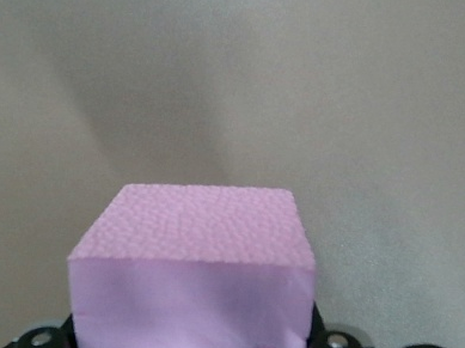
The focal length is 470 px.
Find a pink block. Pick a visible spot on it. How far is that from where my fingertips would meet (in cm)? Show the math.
Where the fingertips would meet: at (203, 311), depth ≈ 16.4 cm
Pink block: at (193, 278), depth ≈ 11.2 cm
Forward = object depth − fingertip depth = 11.2 − 16.4 = -5.2 cm
Right of the fingertips ≈ 0.1 cm
Down from the fingertips ≈ -2.8 cm
Total distance = √(forward² + right² + down²) = √((-5.2)² + 0.1² + (-2.8)²) = 5.9 cm
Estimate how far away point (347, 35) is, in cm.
25.0
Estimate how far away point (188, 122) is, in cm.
26.2
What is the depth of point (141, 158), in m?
0.267
